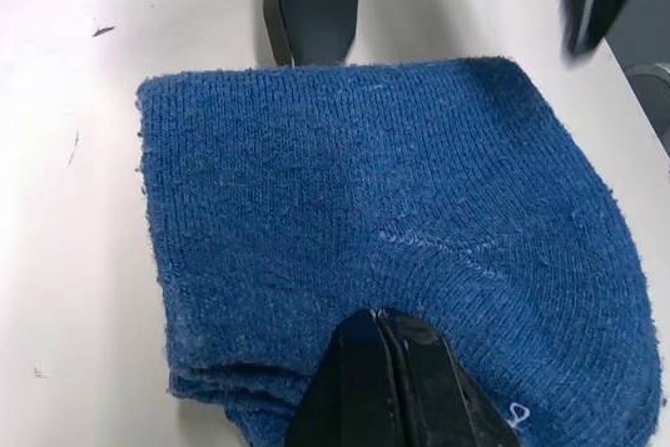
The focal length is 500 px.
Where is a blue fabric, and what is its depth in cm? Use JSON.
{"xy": [427, 190], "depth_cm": 10.8}
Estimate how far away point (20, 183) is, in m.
0.137
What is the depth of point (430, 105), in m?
0.115
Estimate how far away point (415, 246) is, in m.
0.103
